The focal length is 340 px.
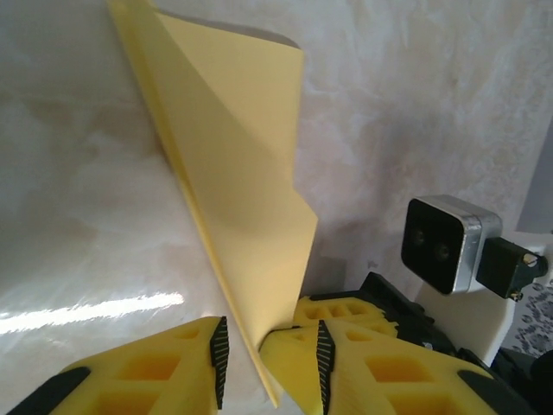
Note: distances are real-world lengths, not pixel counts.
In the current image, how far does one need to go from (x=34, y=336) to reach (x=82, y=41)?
0.091 m

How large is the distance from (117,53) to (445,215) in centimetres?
15.2

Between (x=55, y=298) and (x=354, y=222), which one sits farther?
(x=354, y=222)

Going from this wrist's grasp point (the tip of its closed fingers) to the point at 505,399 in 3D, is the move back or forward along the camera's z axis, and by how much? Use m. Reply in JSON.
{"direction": "back", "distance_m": 0.038}

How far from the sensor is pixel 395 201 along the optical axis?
0.243m

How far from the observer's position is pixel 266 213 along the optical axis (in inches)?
5.81

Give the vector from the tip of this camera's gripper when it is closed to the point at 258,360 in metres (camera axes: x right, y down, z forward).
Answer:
(-0.007, 0.041, 0.076)

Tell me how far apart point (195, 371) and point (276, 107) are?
0.110m

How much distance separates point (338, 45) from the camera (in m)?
0.164

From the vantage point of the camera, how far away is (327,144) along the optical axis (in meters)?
0.177

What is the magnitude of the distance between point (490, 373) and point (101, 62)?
0.689ft

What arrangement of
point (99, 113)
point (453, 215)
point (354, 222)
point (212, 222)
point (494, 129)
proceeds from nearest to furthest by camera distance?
1. point (99, 113)
2. point (212, 222)
3. point (453, 215)
4. point (354, 222)
5. point (494, 129)

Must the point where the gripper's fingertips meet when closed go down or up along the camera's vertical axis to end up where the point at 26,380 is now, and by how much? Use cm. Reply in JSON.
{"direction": "down", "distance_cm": 2.0}

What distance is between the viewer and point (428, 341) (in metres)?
0.158

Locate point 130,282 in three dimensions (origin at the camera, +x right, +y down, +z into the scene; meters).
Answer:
(-0.051, 0.026, 0.123)

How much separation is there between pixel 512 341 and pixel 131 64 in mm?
727

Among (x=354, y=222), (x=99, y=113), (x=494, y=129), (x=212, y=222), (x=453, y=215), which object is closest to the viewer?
(x=99, y=113)

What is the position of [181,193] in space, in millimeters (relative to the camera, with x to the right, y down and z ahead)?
(-34, -6, 128)

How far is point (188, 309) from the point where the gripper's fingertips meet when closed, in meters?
0.062

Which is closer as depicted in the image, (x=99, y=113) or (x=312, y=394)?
(x=99, y=113)

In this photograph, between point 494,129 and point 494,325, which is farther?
point 494,129

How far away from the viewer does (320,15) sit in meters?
0.152

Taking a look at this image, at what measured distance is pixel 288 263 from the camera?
0.158 m

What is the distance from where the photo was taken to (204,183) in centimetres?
13.0

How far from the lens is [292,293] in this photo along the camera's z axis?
16.1 centimetres

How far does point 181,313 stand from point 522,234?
162mm

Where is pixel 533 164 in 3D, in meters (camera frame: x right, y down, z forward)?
(0.403, -0.070, 0.515)
